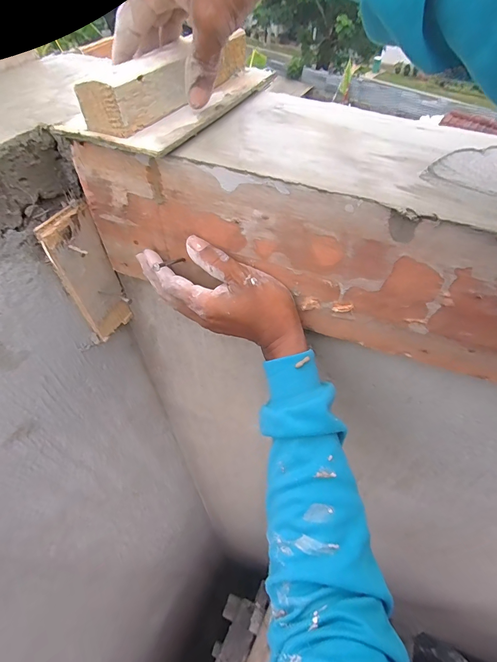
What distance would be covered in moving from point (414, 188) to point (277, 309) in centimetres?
13.4

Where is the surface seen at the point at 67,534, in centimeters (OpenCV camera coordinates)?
(-29.5, 33.3, 54.8)

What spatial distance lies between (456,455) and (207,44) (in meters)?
0.528

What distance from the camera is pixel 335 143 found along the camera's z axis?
26.8cm

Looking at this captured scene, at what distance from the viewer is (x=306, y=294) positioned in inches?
12.14

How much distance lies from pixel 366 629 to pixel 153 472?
25.65 inches

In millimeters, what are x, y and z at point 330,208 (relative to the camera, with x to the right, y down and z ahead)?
(58, -86, 237)

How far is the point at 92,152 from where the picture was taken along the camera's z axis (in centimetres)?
27.4

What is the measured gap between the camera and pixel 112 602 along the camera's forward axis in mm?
880

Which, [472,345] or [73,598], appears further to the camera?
[73,598]

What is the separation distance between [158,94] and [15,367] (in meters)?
0.285

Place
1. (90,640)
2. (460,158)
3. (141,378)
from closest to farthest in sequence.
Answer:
1. (460,158)
2. (141,378)
3. (90,640)

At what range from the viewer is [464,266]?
23.4cm

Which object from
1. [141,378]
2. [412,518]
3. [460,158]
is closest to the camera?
[460,158]

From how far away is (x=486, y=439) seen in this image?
0.399 meters

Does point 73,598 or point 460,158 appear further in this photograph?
point 73,598

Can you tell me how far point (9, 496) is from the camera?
0.394 m

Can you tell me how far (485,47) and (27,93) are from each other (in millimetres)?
366

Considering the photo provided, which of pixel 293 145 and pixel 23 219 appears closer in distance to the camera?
pixel 293 145

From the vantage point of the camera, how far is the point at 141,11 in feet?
0.786

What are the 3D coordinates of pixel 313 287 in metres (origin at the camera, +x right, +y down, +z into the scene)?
(0.058, -0.039, 0.299)

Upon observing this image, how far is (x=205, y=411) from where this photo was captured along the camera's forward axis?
25.94 inches

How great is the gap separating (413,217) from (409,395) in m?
0.241
